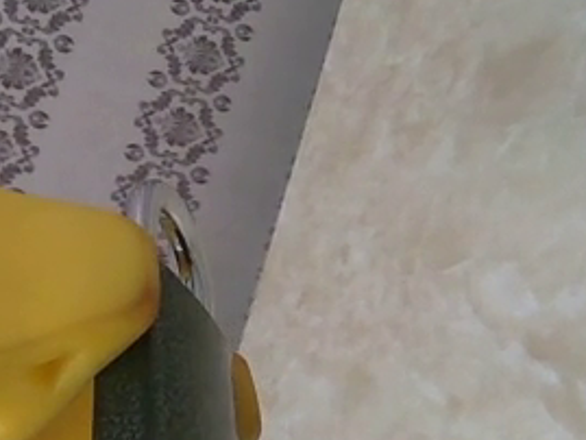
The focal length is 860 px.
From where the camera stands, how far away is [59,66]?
0.627 metres

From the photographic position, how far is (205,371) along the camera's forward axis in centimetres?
10.5

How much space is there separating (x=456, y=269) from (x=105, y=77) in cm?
33.7

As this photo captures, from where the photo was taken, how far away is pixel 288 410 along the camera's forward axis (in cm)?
52.2

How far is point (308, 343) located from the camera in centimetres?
52.6

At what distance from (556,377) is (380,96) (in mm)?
244

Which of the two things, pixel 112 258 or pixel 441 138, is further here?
pixel 441 138

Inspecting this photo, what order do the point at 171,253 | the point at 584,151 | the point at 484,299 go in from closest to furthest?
the point at 171,253
the point at 584,151
the point at 484,299

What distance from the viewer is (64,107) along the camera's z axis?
62.9cm

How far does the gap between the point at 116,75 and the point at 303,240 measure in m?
0.201

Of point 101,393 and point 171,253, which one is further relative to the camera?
point 171,253

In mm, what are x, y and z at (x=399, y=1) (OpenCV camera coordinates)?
(66, -139, 559)

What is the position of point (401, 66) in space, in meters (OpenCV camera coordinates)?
(0.063, -0.092, 0.530)

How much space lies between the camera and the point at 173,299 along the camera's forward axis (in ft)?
0.341

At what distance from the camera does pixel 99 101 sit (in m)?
0.641

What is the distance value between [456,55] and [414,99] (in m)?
0.037

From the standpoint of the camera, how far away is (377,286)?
0.479 meters

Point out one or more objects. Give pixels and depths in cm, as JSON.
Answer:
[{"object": "padlock", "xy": [168, 397], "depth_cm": 9.4}]
